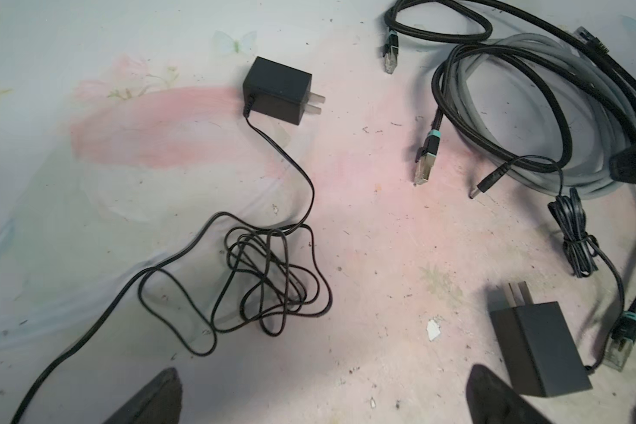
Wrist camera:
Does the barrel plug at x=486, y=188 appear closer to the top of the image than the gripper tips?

Yes

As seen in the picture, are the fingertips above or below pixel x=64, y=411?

Above

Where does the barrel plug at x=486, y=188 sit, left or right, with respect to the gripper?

Right

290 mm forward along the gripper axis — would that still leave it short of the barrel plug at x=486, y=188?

No

